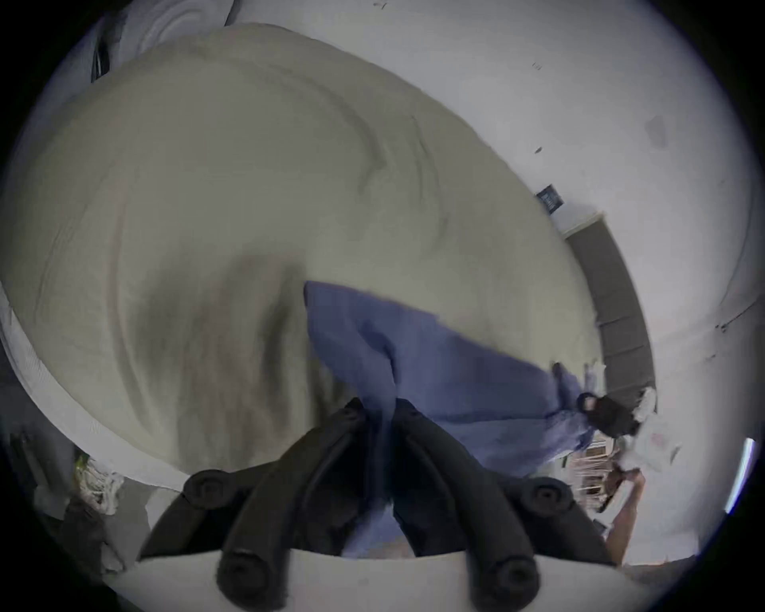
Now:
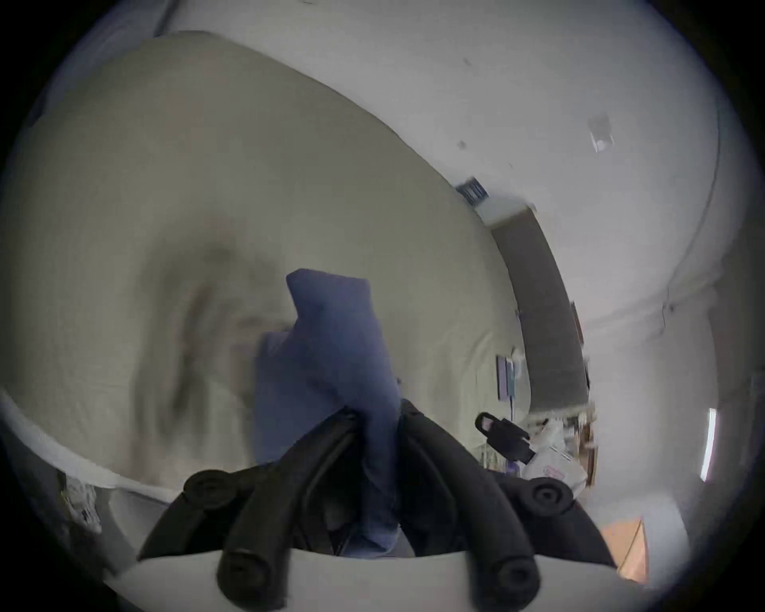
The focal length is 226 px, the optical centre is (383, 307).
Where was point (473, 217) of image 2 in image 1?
[550, 224]
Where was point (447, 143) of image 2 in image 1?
[527, 149]
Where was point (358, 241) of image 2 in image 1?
[494, 219]
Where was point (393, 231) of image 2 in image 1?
[512, 219]
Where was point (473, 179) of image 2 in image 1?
[551, 187]
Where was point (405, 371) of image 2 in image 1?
[540, 354]
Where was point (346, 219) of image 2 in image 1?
[480, 198]
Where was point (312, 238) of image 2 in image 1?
[463, 205]
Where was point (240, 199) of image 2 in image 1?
[396, 151]
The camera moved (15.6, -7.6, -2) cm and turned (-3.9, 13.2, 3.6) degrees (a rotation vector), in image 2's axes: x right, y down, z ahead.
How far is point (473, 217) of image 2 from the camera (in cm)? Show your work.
In image 1: (550, 224)
Lens distortion: too large to triangulate
Depth ~ 109.4 cm
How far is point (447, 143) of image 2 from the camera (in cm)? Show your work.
In image 1: (527, 149)
Lens distortion: too large to triangulate
Depth ~ 87.9 cm
